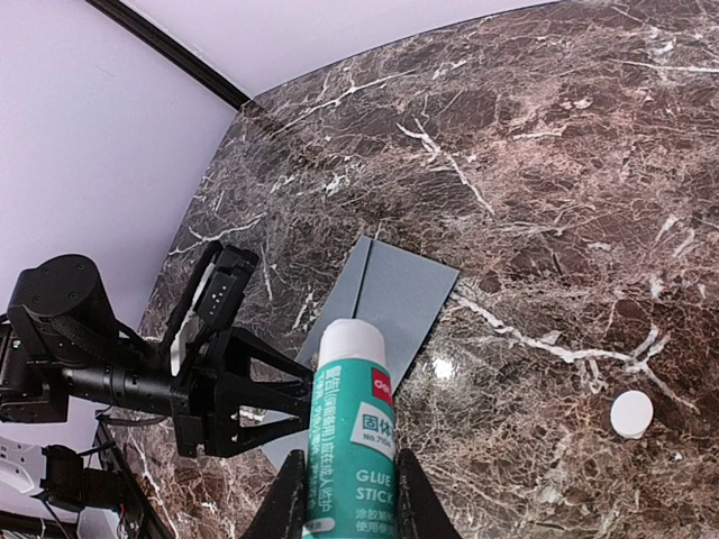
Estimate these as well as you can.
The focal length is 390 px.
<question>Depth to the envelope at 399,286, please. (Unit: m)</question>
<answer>0.304 m</answer>
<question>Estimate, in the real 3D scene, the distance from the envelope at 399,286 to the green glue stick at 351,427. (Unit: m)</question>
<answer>0.222 m</answer>
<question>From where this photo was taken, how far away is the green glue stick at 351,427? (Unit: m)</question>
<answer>0.087 m</answer>
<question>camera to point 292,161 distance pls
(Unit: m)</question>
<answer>0.493 m</answer>
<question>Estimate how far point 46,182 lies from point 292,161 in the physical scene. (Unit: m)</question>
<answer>0.461 m</answer>
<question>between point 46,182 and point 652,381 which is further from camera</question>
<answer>Point 46,182</answer>
